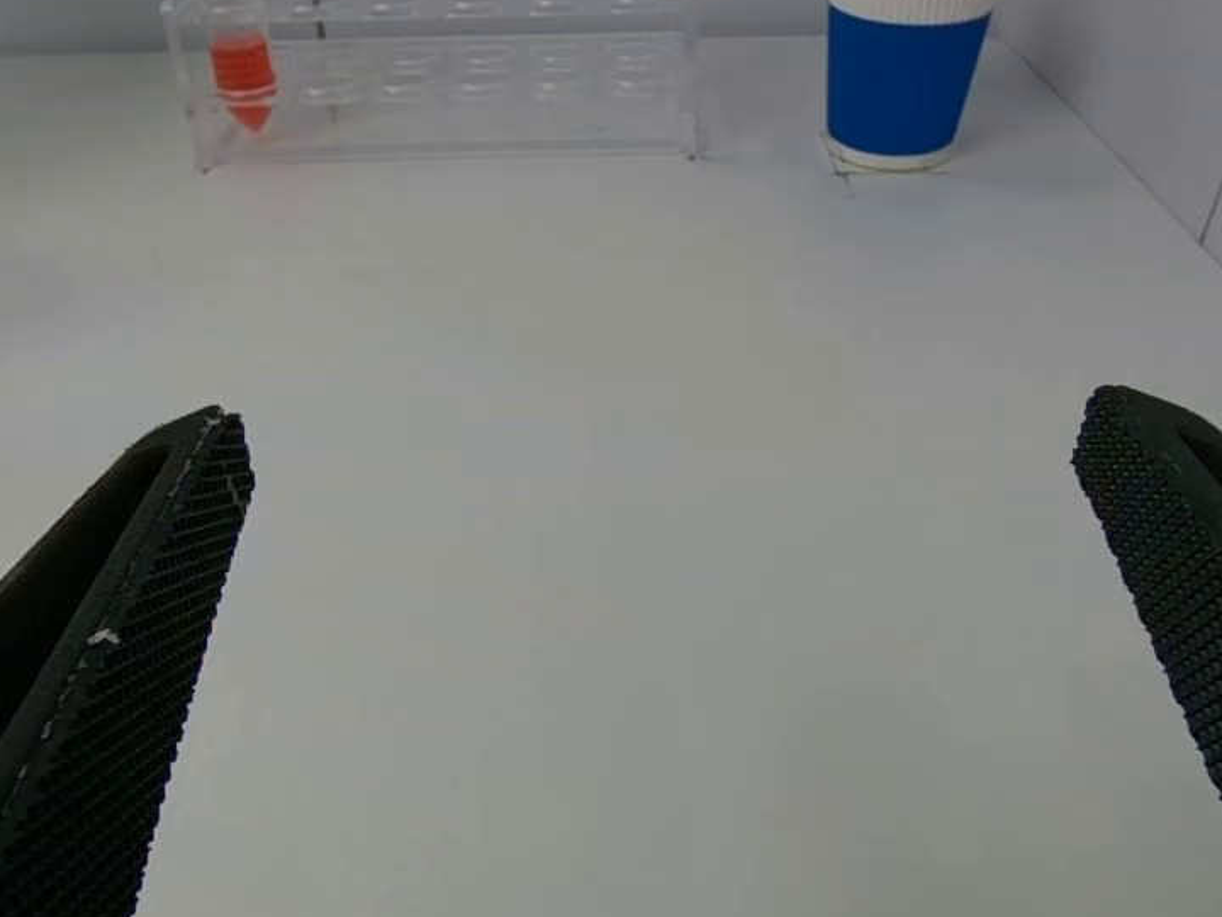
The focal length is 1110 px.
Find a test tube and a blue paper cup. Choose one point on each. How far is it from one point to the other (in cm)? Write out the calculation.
Test tube: at (226, 16), depth ≈ 49.7 cm
Blue paper cup: at (905, 11), depth ≈ 45.0 cm
Gap across the image ≈ 29.3 cm
Depth gap = 49.7 − 45.0 = 4.7 cm
Straight-line distance = √(gap across the image² + depth gap²) = √(29.3² + 4.7²) = 29.7 cm
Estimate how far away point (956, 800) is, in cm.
24.7
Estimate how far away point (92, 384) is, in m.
0.383
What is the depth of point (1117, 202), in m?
0.478
